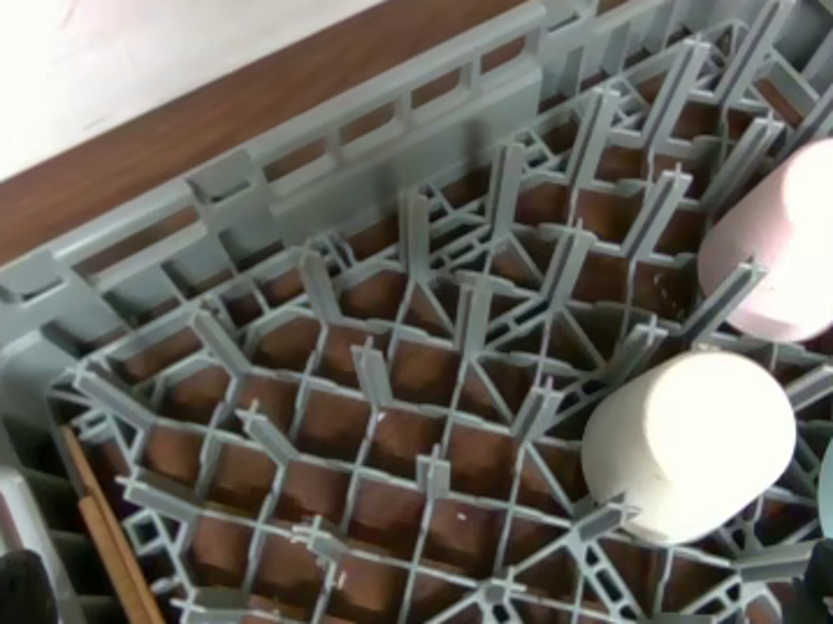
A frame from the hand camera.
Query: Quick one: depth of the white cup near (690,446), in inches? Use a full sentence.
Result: The white cup near (690,446) lies at roughly 10.9 in from the camera.
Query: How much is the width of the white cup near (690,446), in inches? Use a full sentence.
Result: The span of the white cup near (690,446) from edge to edge is 3.1 in.
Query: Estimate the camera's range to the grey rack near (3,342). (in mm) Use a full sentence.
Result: Seen from the camera, the grey rack near (3,342) lies at a depth of 348 mm.
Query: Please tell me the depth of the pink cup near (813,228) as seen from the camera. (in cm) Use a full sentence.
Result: From where the picture was taken, the pink cup near (813,228) is about 31.0 cm away.
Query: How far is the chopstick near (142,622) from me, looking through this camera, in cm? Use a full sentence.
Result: In camera coordinates, the chopstick near (142,622) has a depth of 33.8 cm.
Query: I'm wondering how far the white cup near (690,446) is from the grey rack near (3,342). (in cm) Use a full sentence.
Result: Taking depth into account, the grey rack near (3,342) and the white cup near (690,446) are 30.3 cm apart.
